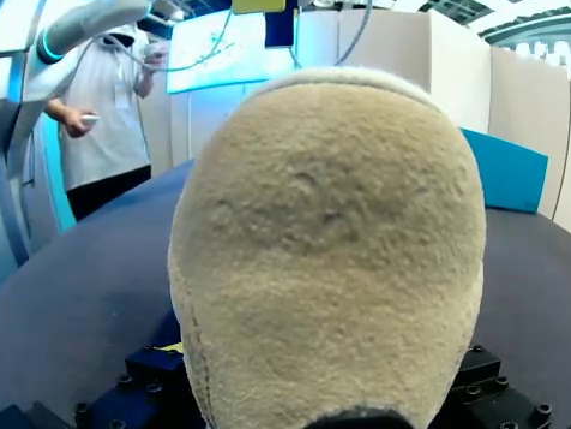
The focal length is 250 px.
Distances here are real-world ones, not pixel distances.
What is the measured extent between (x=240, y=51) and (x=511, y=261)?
6.386 feet

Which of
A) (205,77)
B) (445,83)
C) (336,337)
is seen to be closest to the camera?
(336,337)

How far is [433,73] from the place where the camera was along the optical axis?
4.321 ft

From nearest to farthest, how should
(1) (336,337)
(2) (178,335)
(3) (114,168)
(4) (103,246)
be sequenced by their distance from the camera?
(1) (336,337), (2) (178,335), (4) (103,246), (3) (114,168)

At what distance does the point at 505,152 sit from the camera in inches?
13.13

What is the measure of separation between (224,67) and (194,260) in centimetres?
197.6

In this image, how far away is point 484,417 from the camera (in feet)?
0.106

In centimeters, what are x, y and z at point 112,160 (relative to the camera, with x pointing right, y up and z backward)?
(-64.2, 21.6, -76.1)

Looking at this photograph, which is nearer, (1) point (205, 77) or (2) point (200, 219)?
(2) point (200, 219)

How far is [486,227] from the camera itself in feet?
0.943

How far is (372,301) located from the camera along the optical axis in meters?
0.042

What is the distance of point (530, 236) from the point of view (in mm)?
260

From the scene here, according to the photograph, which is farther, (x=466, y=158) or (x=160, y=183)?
(x=160, y=183)

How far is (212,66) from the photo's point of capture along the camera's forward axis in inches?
64.06

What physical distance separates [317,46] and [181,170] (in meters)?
1.631

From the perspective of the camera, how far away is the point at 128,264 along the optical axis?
214 mm

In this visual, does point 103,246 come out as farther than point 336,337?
Yes

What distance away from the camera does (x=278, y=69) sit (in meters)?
1.598

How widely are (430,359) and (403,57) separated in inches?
76.83

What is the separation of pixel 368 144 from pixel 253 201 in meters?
0.023

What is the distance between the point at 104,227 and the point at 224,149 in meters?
0.364

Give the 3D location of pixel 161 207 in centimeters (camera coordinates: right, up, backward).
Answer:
(-19.9, 1.6, -37.1)

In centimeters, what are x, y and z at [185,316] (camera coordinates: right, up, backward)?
(-2.3, -2.2, -5.0)
